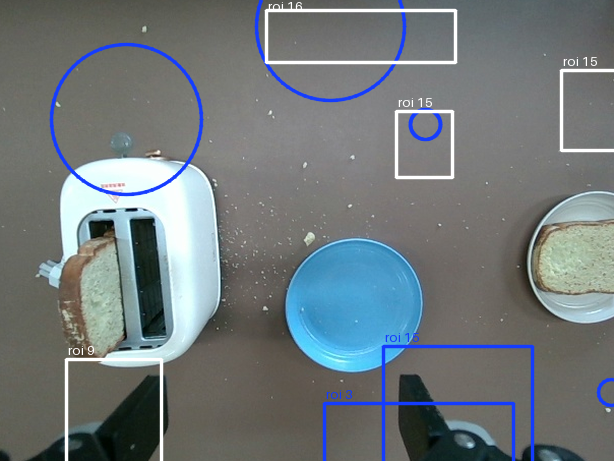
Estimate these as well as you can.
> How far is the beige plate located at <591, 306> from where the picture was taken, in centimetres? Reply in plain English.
It's 59.4 cm away.
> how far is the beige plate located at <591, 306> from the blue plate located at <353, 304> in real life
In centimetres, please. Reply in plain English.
Straight line: 36.7 cm.
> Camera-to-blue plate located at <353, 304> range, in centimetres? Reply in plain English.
Estimated at 58.2 cm.
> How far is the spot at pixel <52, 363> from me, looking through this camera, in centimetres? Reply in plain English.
It's roughly 57.6 cm from the lens.
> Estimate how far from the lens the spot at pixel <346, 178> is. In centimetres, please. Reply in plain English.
It's roughly 56.6 cm from the lens.
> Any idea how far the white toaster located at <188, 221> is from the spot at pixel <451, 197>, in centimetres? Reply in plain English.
About 37.6 cm, straight-line.
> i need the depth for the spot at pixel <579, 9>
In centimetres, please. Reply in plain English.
I'd say 55.2 cm.
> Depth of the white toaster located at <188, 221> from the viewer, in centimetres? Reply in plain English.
The depth is 41.7 cm.
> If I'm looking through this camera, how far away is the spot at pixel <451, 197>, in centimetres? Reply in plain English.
I'd say 57.7 cm.
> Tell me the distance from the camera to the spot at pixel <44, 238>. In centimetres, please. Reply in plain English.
The depth is 55.4 cm.
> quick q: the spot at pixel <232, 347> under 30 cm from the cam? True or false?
False
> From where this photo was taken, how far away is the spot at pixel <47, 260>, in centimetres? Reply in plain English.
I'd estimate 55.8 cm.
